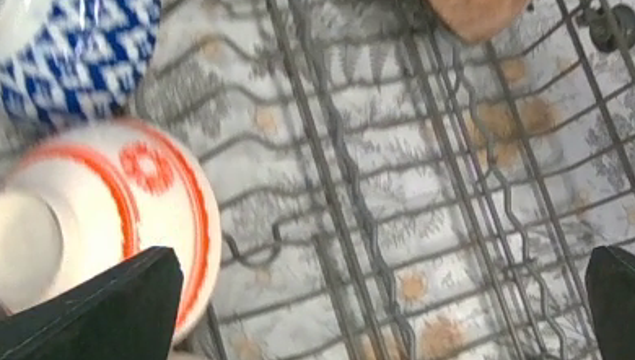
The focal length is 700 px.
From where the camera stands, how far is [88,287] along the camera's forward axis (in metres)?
0.12

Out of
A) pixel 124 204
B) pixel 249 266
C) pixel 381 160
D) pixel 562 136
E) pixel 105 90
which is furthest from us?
pixel 562 136

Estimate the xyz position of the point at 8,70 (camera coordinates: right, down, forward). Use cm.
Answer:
(-13.4, -4.8, 32.2)

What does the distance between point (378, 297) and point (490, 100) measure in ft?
0.51

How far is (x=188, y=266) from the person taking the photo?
1.007 ft

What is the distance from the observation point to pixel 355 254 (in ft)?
1.34

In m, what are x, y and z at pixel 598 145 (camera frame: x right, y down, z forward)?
(0.203, -0.025, 0.485)

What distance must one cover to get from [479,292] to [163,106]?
8.59 inches

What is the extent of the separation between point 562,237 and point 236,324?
8.43 inches

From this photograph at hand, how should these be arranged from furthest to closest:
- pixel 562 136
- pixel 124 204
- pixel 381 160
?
pixel 562 136 → pixel 381 160 → pixel 124 204

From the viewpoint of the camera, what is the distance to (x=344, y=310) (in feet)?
1.31

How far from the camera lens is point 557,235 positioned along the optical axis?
44.5 centimetres

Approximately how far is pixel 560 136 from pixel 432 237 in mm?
128

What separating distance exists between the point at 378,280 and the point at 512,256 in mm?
87

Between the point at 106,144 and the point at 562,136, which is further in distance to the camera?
the point at 562,136

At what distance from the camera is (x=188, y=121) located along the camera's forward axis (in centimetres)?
41.3

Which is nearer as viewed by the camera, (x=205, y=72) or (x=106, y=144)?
(x=106, y=144)

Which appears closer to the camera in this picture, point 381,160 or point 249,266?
point 249,266

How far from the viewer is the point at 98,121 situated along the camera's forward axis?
0.33 metres

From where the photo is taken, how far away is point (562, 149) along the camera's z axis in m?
0.47

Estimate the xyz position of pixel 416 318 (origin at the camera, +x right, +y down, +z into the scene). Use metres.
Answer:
(0.060, 0.083, 0.416)

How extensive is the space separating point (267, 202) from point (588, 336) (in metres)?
0.23

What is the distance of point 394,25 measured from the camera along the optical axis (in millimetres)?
466
